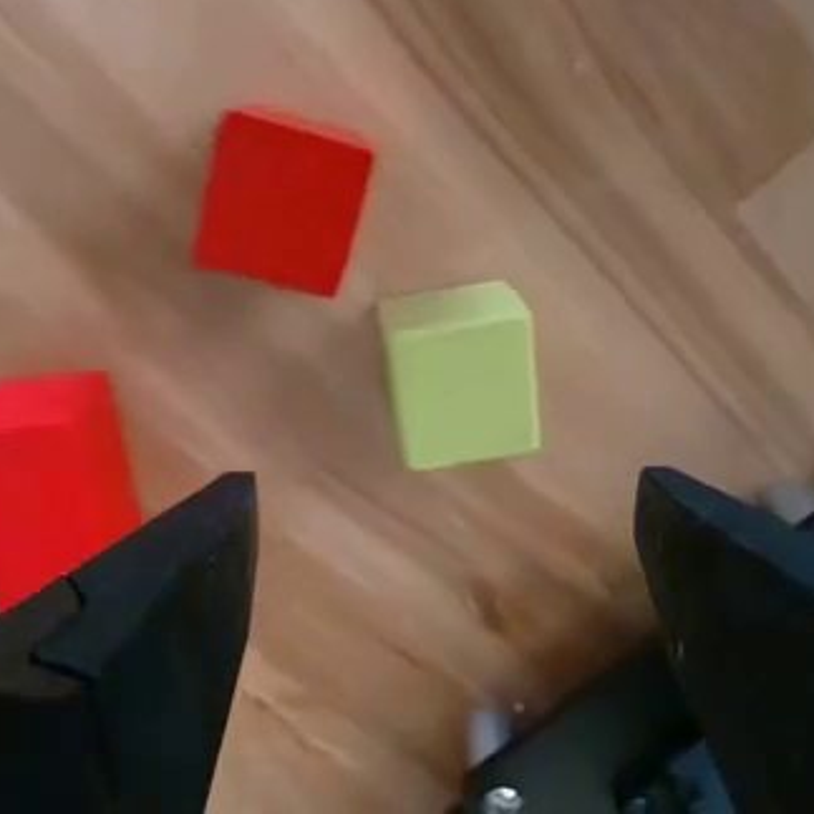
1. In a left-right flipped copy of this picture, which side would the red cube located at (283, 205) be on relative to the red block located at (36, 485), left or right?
left
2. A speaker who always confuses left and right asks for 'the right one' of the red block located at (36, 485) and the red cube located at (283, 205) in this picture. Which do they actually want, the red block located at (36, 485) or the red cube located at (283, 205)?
the red block
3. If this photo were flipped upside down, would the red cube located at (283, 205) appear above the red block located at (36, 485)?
no
